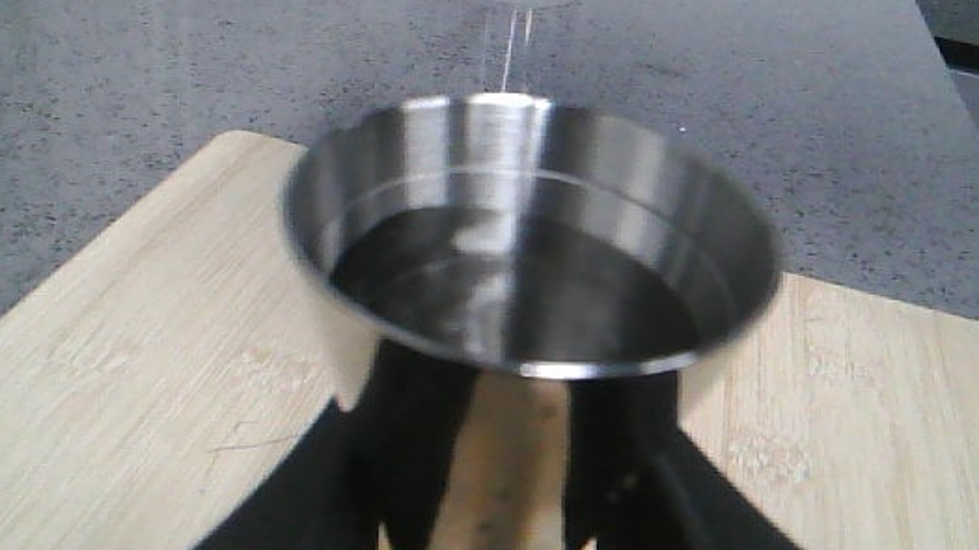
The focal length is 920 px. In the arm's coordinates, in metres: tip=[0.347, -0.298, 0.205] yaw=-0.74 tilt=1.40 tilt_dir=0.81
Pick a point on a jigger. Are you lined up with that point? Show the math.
Jigger: at (526, 338)
Where the gripper would land if lowered vertically: below the picture
Error right in the picture: about 0.003 m
Error up in the picture: about 0.007 m
Picture right, in the arm's axes = (cos(yaw), sin(yaw)) = (cos(-0.74), sin(-0.74)) = (0.738, -0.674)
Picture up, in the arm's axes = (-sin(yaw), cos(yaw)) = (0.674, 0.738)
Move = error right * picture right + error up * picture up = 0.003 * (0.738, -0.674) + 0.007 * (0.674, 0.738) = (0.007, 0.003) m
Goal = tip + move = (0.347, -0.298) + (0.007, 0.003) = (0.354, -0.295) m
Length of the move = sqrt(0.007^2 + 0.003^2) = 0.008 m
Lined up (within 0.02 m)? 0.008 < 0.02, so yes
